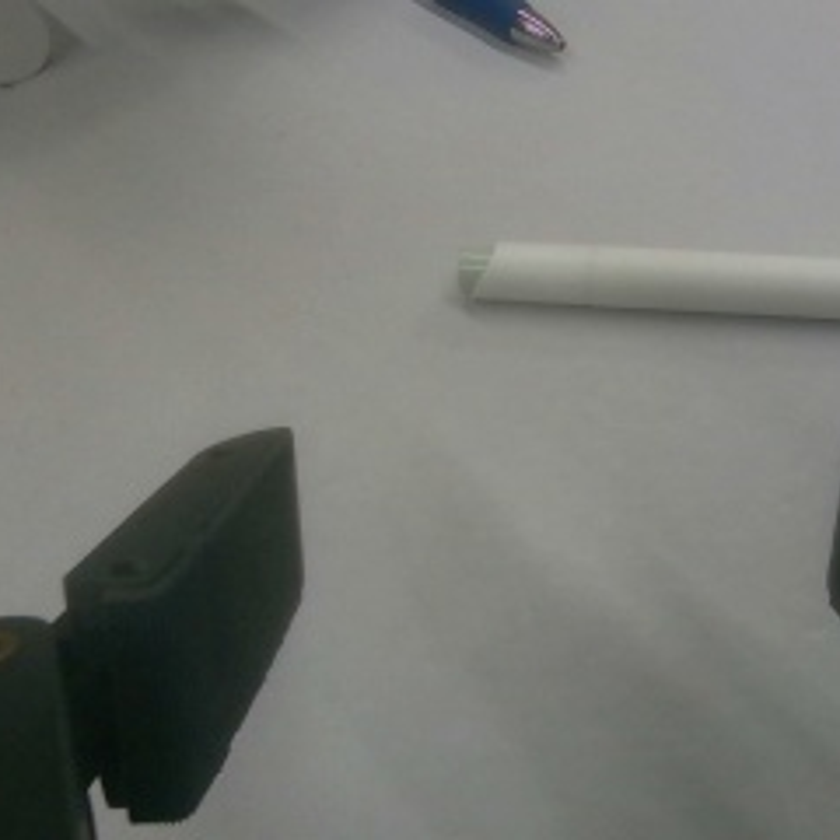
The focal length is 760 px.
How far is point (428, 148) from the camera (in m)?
0.199
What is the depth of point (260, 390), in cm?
16.1
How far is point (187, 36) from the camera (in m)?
0.236
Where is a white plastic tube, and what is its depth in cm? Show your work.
Pixel: (568, 274)
Opposite edges: (827, 316), (830, 260)
Size in pixels = √((830 − 827)² + (316 − 260)²) = 56 px
Actual size ≈ 1.1 cm
Depth = focal length × actual size ÷ size in pixels = 760 × 1.1 ÷ 56 = 14.9 cm
